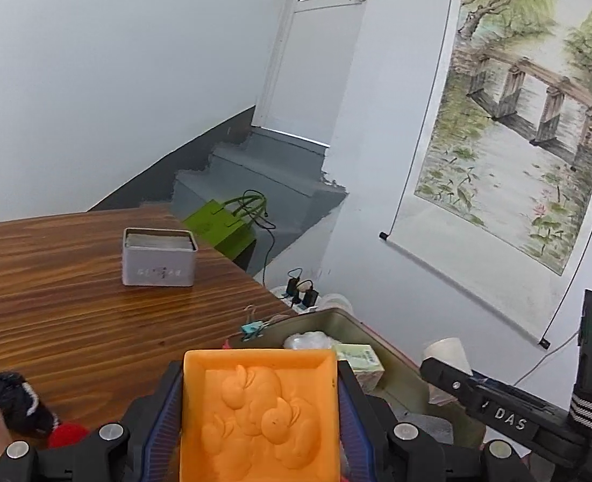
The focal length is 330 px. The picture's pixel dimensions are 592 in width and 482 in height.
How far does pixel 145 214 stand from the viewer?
2.301 feet

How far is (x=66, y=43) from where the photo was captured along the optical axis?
1.147 m

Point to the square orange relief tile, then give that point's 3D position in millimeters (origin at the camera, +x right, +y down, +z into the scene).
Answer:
[261,428], at (-10, 61, 96)

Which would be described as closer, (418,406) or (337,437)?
(337,437)

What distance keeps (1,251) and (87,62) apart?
140.5cm

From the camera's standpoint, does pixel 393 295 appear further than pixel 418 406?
Yes

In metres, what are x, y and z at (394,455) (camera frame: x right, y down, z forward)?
(0.027, 0.053, 0.069)

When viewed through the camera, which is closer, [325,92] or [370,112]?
[370,112]

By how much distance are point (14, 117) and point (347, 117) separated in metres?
1.647

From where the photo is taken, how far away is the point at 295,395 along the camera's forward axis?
10.4 cm

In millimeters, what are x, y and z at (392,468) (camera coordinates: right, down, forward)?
(26, 54, 65)

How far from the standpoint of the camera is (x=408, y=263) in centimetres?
127.0

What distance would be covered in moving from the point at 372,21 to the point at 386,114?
510 mm

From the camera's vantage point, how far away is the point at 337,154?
1.548 meters

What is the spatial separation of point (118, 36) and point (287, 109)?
106.4 cm

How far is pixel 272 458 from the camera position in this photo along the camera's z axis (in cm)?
9.3

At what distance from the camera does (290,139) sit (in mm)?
1833

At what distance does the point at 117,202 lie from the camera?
1.718 metres
